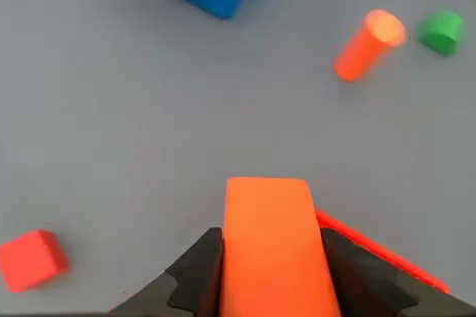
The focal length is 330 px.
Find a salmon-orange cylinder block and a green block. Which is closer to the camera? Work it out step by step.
Salmon-orange cylinder block: at (380, 36), depth ~ 26.0 cm
Green block: at (439, 31), depth ~ 33.3 cm
Depths: 26.0 < 33.3
Closer: salmon-orange cylinder block
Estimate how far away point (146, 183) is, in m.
0.274
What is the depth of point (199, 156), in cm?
28.7
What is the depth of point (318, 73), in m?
0.323
